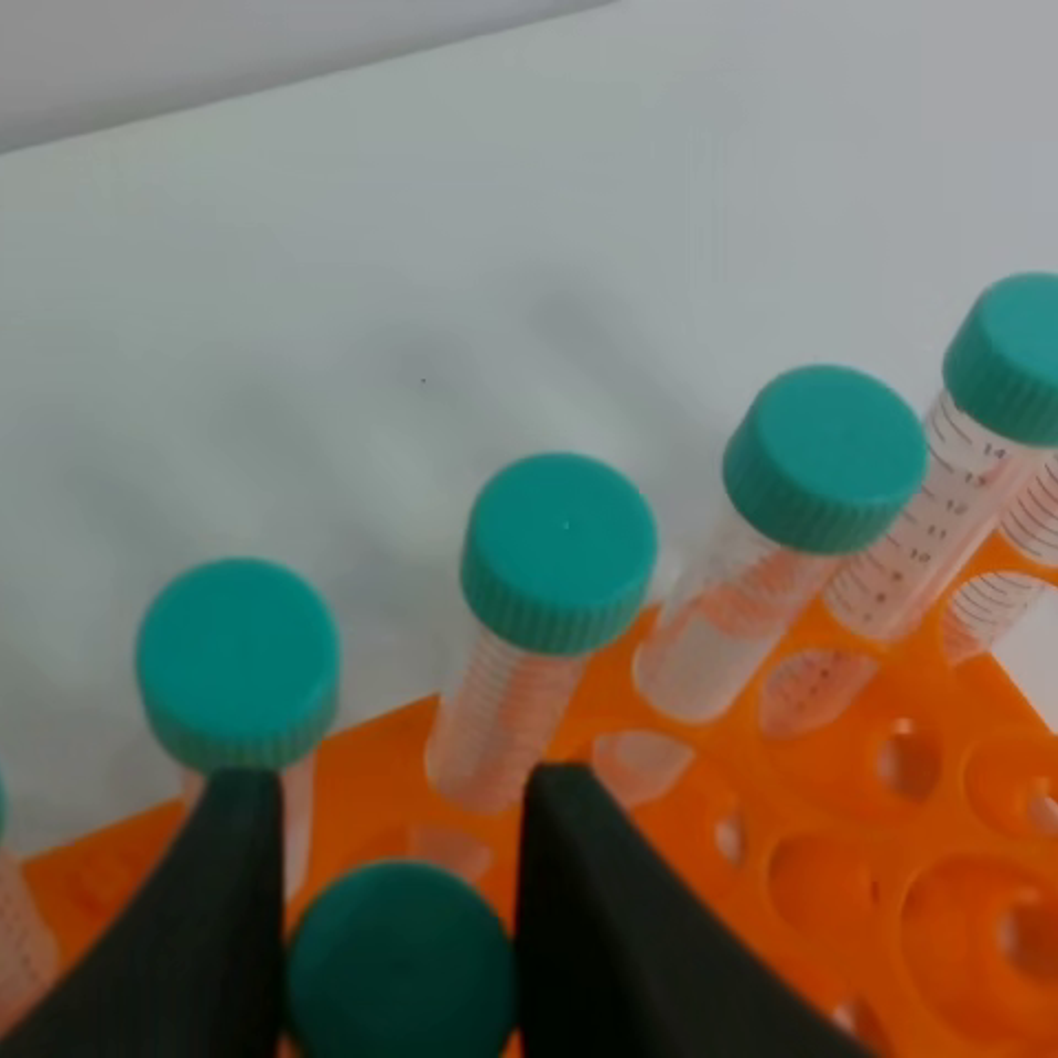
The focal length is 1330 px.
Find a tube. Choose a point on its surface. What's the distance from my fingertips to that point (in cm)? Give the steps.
Where the fingertips would meet: pixel (405, 861), depth: about 12.4 cm
Tube: pixel (397, 968), depth: about 10.6 cm
Forward = object depth - fingertip depth = 10.6 - 12.4 = -1.8 cm
Right of the fingertips: about -0.1 cm
Down from the fingertips: about 0.4 cm
Total distance = sqrt(forward^2 + right^2 + down^2) = sqrt((-1.8)^2 + (-0.1)^2 + 0.4^2) = 1.8 cm
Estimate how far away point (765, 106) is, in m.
0.346
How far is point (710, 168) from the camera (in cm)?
33.3
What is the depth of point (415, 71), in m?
0.346
